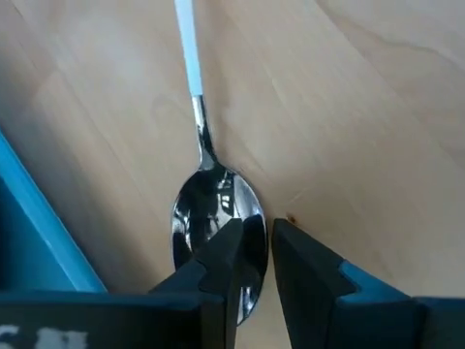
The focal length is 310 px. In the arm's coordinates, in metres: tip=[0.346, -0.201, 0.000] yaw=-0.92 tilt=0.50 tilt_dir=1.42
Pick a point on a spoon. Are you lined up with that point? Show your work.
Spoon: at (211, 209)
Spot straight below the gripper: (257, 233)
Offset right in the image ≈ -0.015 m
Offset up in the image ≈ 0.009 m
Image right, in the arm's axes = (cos(yaw), sin(yaw)) = (cos(-0.92), sin(-0.92)) = (0.606, -0.796)
Image up, in the arm's axes = (-sin(yaw), cos(yaw)) = (0.796, 0.606)
Move = offset right × image right + offset up × image up = -0.015 × (0.606, -0.796) + 0.009 × (0.796, 0.606) = (-0.002, 0.017) m
New position = tip + move = (0.346, -0.201) + (-0.002, 0.017) = (0.344, -0.184) m
Length of the move = √((-0.002)² + 0.017²) = 0.017 m
Lined up (within 0.02 m)? 0.017 < 0.02, so yes
